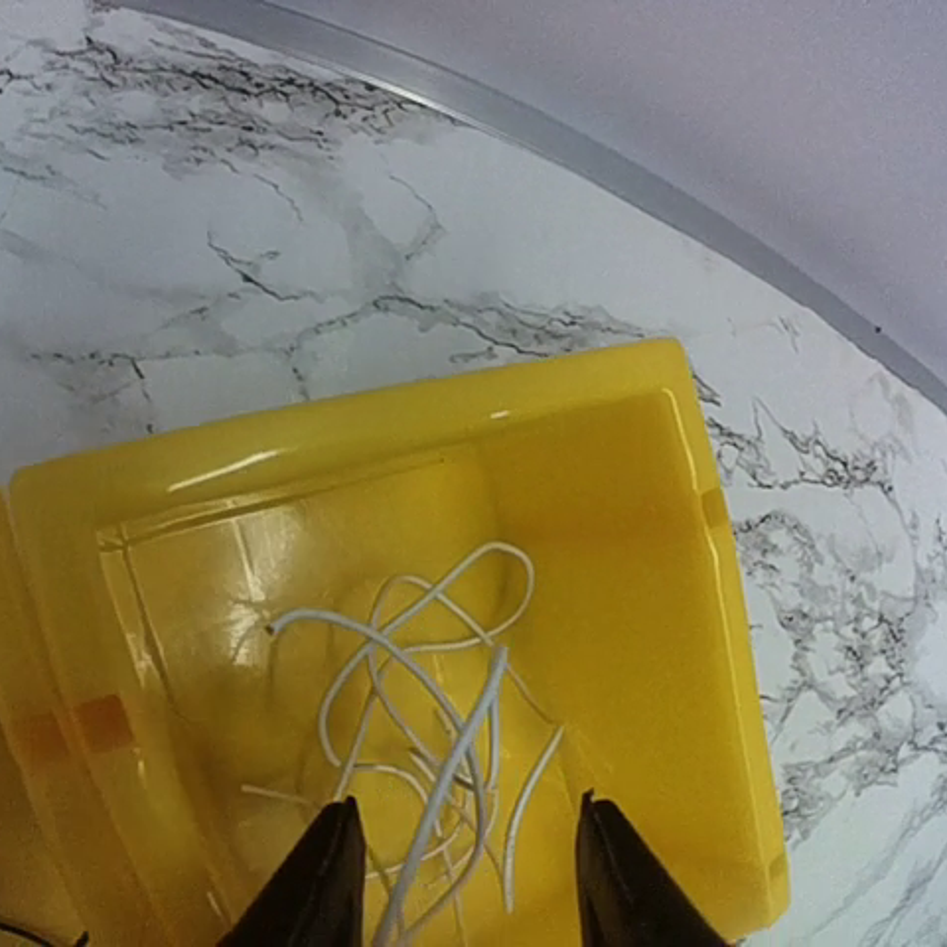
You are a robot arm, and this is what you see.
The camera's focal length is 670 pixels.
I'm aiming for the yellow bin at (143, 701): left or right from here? Left
